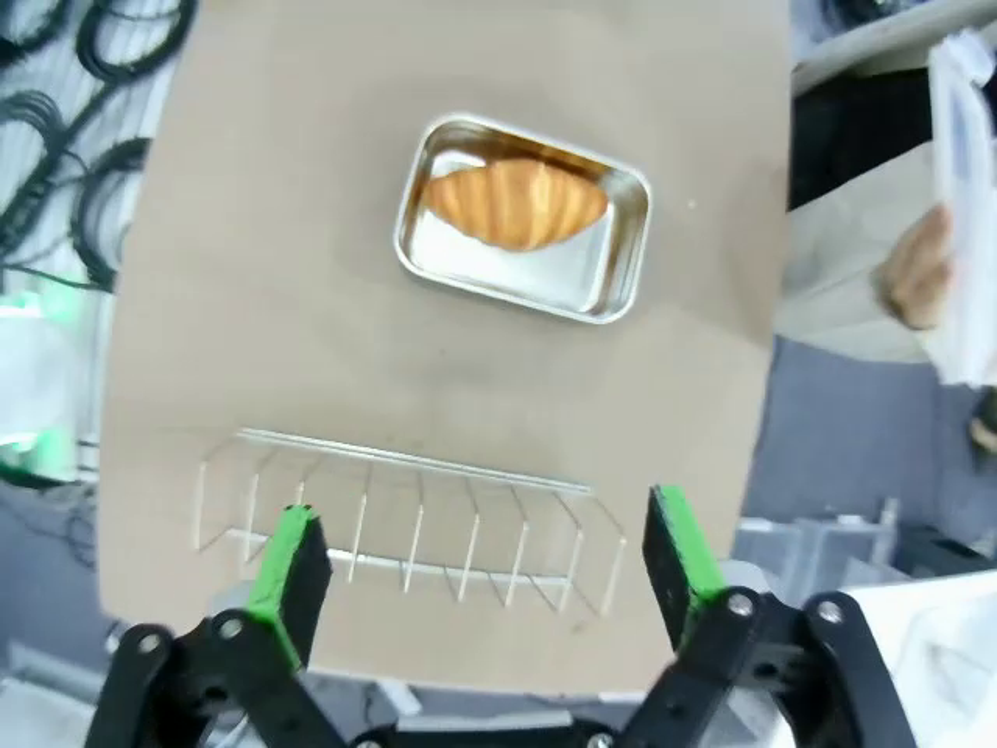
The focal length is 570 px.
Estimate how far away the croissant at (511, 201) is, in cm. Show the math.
Real size ≈ 12.4 cm
Opposite edges: (440, 177), (588, 227)
Size in the image = sqrt((588 - 440)^2 + (227 - 177)^2) = 156 px
Distance from the camera = focal length * real size / size in the image = 570 * 12.4 / 156 = 45.3 cm
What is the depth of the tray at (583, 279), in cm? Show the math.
Real size ≈ 19.8 cm
Opposite edges: (407, 186), (642, 249)
Size in the image = sqrt((642 - 407)^2 + (249 - 186)^2) = 243 px
Distance from the camera = focal length * real size / size in the image = 570 * 19.8 / 243 = 46.4 cm
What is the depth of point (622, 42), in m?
0.483
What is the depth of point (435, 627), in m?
0.472
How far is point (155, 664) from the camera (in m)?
0.075
